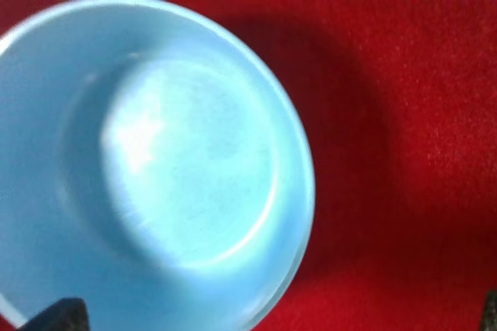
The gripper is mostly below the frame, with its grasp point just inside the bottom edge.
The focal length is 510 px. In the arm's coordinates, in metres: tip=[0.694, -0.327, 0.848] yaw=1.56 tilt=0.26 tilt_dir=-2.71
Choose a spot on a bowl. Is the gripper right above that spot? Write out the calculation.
Bowl: at (158, 183)
Spot straight below the gripper: (288, 262)
Offset right in the image ≈ -0.057 m
Offset up in the image ≈ 0.020 m
Image right, in the arm's axes = (cos(yaw), sin(yaw)) = (cos(1.56), sin(1.56)) = (0.011, 1.000)
Image up, in the arm's axes = (-sin(yaw), cos(yaw)) = (-1.000, 0.011)
Move = offset right · image right + offset up · image up = -0.057 · (0.011, 1.000) + 0.020 · (-1.000, 0.011) = (-0.021, -0.057) m
New position = tip + move = (0.694, -0.327) + (-0.021, -0.057) = (0.673, -0.384) m
Distance to move = √((-0.021)² + (-0.057)²) = 0.061 m
Lined up (within 0.02 m)? 0.061 ≥ 0.02, so no
